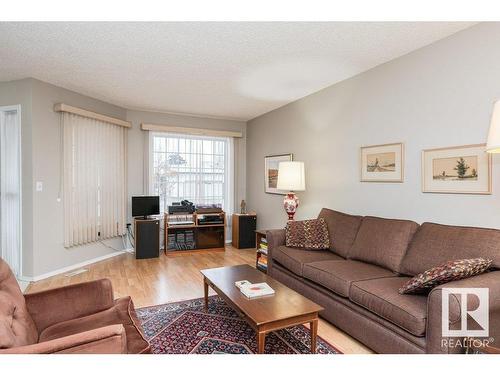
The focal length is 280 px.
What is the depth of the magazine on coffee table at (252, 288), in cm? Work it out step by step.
Edge pixels: (238, 289), (273, 289)
Physical span: about 26.8 cm
Apparent span = 273 - 238 = 35 px
Depth = focal length * physical span / apparent span = 280 * 26.8 / 35 = 214.4 cm
